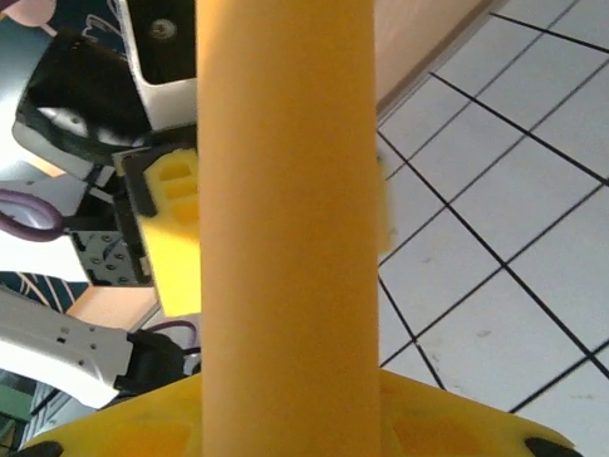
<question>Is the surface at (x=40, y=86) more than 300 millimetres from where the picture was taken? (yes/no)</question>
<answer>No.</answer>
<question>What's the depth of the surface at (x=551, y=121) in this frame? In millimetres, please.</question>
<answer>469 millimetres.</answer>
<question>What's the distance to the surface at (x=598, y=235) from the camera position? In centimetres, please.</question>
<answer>38.3 centimetres.</answer>
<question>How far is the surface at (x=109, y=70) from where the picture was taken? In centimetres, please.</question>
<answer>24.6 centimetres.</answer>
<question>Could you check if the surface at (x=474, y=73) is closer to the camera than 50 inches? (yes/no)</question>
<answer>Yes.</answer>
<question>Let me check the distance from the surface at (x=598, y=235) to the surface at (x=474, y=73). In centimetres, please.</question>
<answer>27.6 centimetres.</answer>
